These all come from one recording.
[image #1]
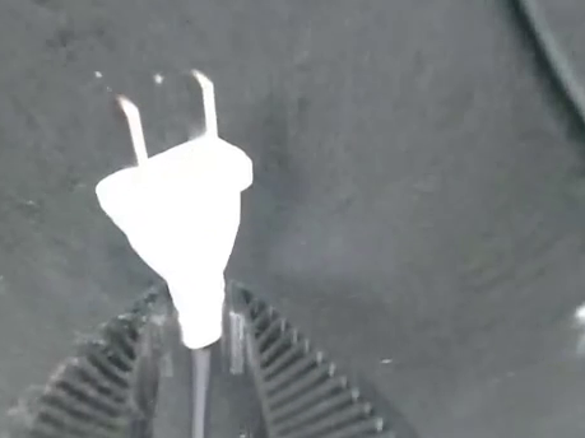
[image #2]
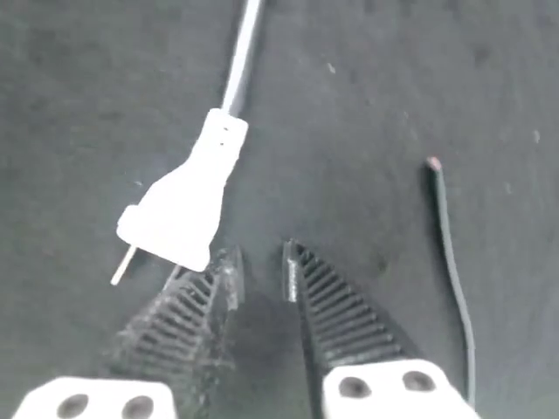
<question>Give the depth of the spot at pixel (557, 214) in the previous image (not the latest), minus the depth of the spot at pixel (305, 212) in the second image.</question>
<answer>0.028 meters</answer>
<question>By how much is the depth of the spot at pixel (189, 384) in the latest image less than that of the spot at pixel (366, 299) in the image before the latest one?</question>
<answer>0.062 meters</answer>
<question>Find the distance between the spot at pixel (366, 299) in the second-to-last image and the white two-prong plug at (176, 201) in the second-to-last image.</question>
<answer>About 0.056 meters</answer>
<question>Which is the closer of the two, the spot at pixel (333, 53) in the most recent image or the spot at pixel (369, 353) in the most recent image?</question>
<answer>The spot at pixel (369, 353) in the most recent image</answer>
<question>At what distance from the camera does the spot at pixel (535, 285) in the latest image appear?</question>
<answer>About 0.151 meters</answer>
